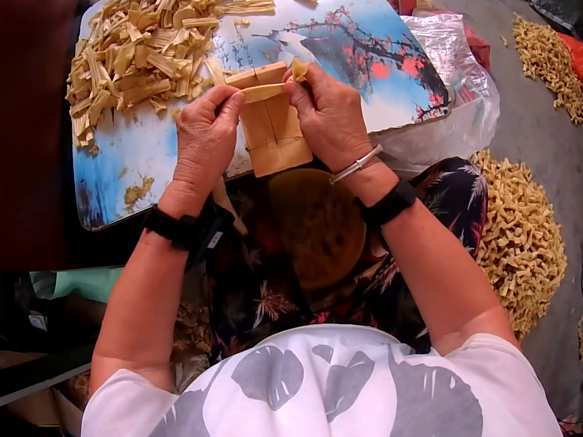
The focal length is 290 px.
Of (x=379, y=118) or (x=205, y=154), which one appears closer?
(x=205, y=154)

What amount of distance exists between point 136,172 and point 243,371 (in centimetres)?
29.7

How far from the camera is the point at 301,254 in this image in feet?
2.04

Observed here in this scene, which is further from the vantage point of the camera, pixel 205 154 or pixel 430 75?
pixel 430 75

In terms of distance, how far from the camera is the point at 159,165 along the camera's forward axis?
1.174ft

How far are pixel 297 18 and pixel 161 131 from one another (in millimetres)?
279

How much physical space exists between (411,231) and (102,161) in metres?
0.43

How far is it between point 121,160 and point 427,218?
405 mm

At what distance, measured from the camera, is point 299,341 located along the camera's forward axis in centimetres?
30.2

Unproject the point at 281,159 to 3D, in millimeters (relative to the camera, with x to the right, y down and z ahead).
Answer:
(-11, -70, 339)

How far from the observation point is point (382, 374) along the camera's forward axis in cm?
22.0

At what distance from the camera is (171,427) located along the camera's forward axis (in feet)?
0.58

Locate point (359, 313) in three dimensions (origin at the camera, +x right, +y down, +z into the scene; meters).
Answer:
(0.116, 0.157, 0.450)

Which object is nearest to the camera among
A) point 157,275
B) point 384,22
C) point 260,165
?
point 157,275

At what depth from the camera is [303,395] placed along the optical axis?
0.21 meters

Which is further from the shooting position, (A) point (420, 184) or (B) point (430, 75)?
(A) point (420, 184)

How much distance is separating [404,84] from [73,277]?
771 mm

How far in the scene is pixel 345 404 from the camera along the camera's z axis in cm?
20.4

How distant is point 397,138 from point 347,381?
0.37 m

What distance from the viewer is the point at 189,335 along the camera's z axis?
0.77 meters

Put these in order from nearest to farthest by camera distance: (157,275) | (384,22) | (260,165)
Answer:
(157,275) → (260,165) → (384,22)

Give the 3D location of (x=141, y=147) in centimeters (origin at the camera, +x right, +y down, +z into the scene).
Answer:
(-21.3, -10.5, 36.4)

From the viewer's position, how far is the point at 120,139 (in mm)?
366
